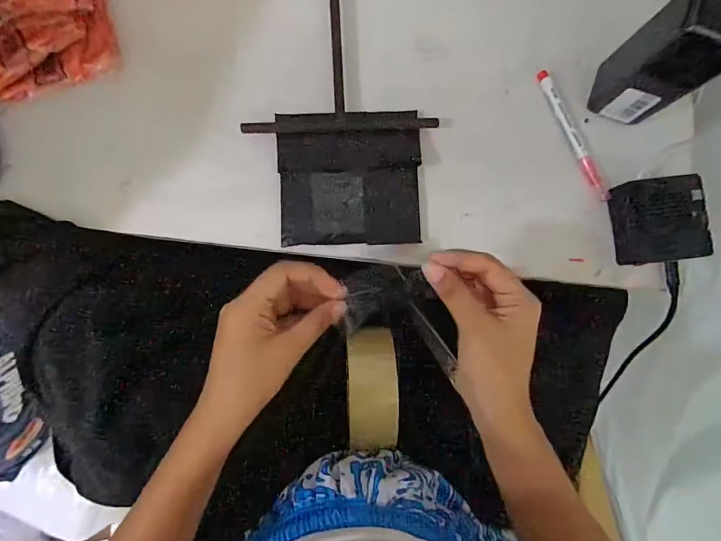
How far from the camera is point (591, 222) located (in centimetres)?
41.9

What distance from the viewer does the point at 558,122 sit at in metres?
0.417

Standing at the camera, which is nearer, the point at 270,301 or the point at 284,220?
the point at 270,301

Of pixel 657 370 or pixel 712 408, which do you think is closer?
pixel 712 408

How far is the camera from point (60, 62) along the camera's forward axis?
0.389 meters

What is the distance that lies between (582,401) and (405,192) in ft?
1.039

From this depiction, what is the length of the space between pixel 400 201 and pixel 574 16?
0.269 m

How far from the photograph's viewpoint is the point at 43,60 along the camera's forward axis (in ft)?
1.268

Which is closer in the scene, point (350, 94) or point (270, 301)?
point (270, 301)

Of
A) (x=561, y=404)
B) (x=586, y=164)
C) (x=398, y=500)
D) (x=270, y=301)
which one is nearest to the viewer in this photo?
(x=270, y=301)

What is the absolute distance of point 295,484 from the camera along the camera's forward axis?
39.3cm

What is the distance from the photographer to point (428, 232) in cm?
40.9

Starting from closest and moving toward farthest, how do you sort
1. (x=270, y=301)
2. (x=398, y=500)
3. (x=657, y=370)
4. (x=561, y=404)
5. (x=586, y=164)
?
(x=270, y=301), (x=398, y=500), (x=586, y=164), (x=561, y=404), (x=657, y=370)

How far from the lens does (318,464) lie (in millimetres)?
406

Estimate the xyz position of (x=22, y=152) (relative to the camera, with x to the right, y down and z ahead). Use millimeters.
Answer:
(-304, -106, 387)

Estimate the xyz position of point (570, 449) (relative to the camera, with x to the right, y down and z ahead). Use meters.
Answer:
(0.233, 0.198, 0.476)

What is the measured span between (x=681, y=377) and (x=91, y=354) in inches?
27.76

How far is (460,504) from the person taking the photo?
15.90 inches

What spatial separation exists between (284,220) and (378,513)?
0.874 ft

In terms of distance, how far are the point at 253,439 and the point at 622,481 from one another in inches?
21.21

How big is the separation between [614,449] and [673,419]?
4.01 inches

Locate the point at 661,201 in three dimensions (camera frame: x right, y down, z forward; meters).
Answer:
(0.276, -0.064, 0.394)

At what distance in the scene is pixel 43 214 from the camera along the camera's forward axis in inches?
15.00
